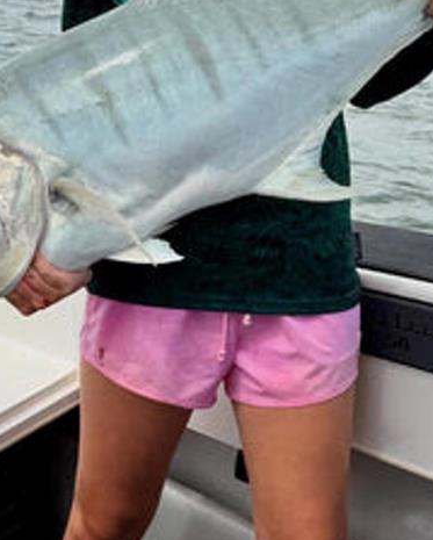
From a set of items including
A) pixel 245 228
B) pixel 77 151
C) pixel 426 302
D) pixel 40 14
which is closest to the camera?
pixel 77 151

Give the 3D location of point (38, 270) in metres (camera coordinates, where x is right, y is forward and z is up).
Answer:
(-0.18, 1.03, 0.00)

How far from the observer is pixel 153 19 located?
3.43 feet

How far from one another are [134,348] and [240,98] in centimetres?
43

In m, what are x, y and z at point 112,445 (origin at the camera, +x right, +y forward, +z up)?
(-0.15, 1.44, -0.25)

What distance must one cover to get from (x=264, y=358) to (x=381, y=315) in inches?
13.4

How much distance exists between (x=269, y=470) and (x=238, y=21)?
0.62 m

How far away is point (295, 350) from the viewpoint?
4.29ft

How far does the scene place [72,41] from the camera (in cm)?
104

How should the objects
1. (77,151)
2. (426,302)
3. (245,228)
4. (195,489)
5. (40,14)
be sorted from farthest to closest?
(40,14), (195,489), (426,302), (245,228), (77,151)

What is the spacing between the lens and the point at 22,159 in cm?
100

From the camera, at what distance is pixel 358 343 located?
1.41 metres

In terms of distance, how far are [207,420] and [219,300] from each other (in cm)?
63

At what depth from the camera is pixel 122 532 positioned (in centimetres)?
152

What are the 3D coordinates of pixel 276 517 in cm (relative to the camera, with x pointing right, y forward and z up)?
(8, 140, -34)

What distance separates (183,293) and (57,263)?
0.93 feet

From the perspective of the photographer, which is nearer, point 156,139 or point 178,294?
point 156,139

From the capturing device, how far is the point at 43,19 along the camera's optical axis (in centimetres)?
1254

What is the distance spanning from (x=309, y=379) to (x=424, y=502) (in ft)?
1.97

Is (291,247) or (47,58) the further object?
(291,247)

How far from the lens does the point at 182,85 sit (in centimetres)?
104

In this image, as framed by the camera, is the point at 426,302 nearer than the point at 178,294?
No

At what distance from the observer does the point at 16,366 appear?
2122 mm
